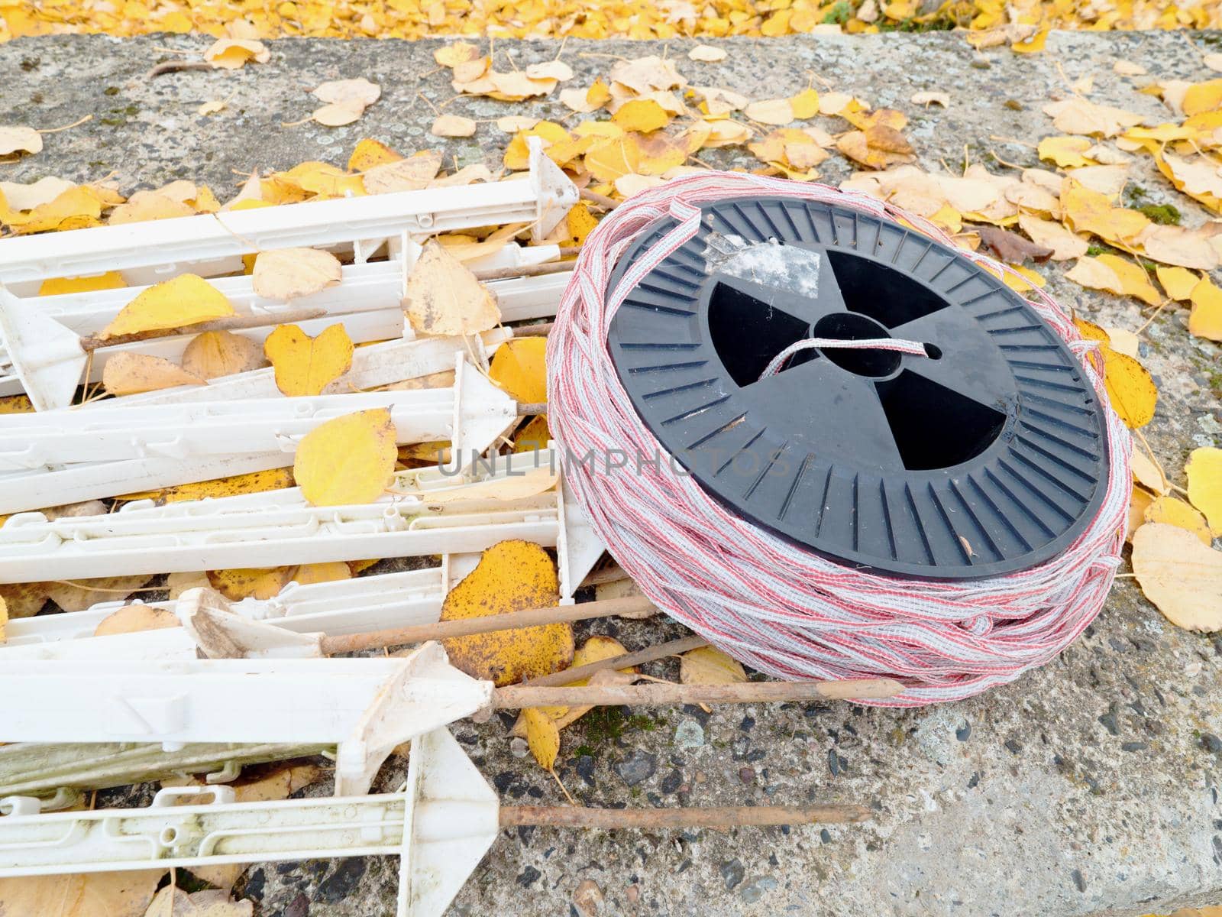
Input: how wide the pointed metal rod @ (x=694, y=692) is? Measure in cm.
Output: 0.7 cm.
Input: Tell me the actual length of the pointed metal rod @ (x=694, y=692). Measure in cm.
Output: 14.8 cm.
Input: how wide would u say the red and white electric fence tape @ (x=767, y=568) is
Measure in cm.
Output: 22.4 cm.
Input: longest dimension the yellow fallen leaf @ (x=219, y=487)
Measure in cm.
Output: 8.6 cm.
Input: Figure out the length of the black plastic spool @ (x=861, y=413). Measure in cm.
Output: 22.2 cm.
